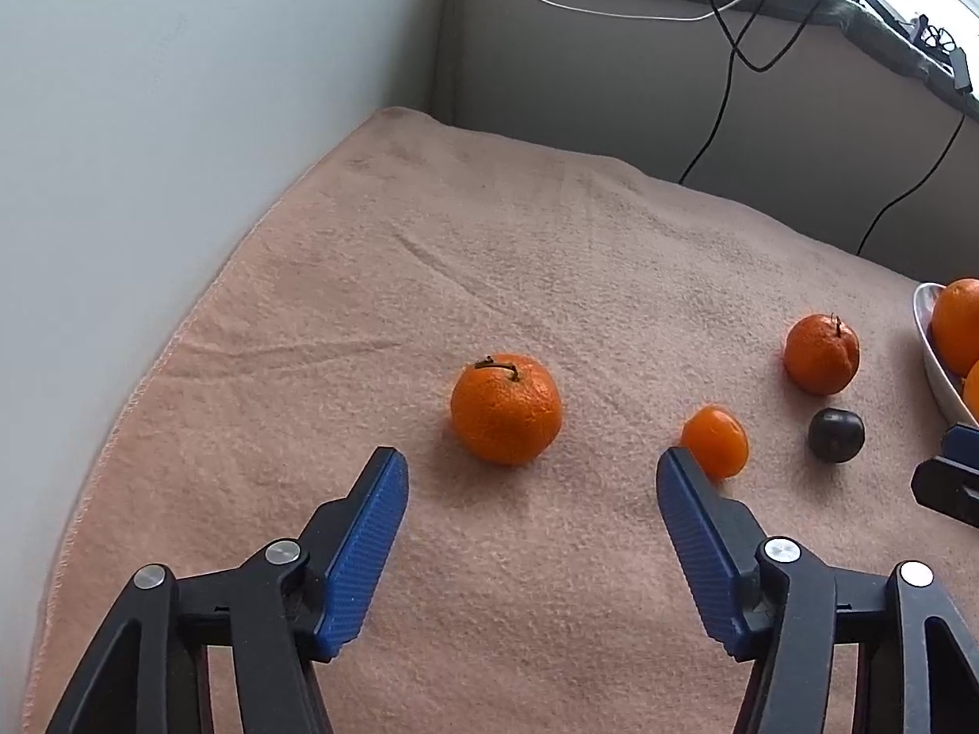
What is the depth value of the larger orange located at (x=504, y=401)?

0.148 metres

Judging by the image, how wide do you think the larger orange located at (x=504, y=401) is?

0.035 metres

